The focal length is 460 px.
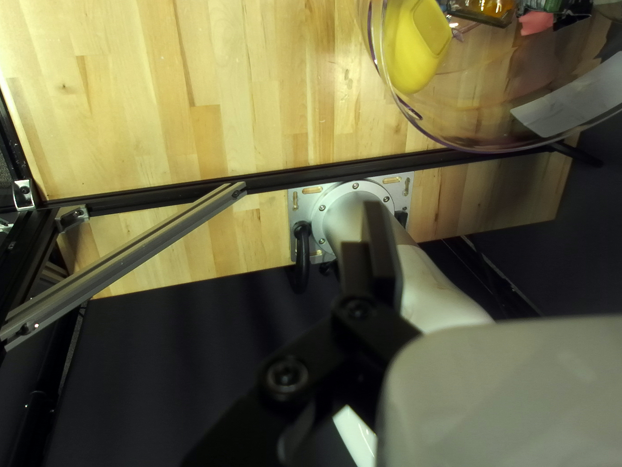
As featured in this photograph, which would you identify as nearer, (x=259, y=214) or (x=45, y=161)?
(x=45, y=161)

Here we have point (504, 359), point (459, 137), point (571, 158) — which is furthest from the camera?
point (571, 158)

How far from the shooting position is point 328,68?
1.826 ft

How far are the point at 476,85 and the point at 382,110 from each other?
13.2 centimetres

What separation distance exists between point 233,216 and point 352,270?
1.707 feet

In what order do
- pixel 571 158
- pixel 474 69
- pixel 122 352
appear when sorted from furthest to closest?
pixel 122 352, pixel 571 158, pixel 474 69

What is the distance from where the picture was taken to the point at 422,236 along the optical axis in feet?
2.390

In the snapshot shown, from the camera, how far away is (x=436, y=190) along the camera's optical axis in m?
0.686

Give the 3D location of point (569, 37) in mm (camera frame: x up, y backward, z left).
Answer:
(208, -482, -275)

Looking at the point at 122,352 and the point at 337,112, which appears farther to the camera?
the point at 122,352

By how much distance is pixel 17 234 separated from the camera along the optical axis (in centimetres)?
49.4

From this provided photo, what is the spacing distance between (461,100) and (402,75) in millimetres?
225

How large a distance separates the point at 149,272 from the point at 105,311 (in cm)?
37.2

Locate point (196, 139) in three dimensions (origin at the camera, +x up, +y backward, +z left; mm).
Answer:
(115, -560, 139)

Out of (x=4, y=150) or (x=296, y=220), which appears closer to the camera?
(x=4, y=150)

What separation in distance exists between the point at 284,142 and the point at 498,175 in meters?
0.343

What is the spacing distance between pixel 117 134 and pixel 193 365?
17.48 inches

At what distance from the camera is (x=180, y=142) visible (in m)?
0.557

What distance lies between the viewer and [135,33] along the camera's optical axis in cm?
48.6

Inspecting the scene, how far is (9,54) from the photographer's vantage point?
0.467m

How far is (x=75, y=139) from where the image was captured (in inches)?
20.68

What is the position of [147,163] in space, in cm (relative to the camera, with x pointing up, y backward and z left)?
(8.5, -56.1, 19.7)

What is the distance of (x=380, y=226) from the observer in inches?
4.90
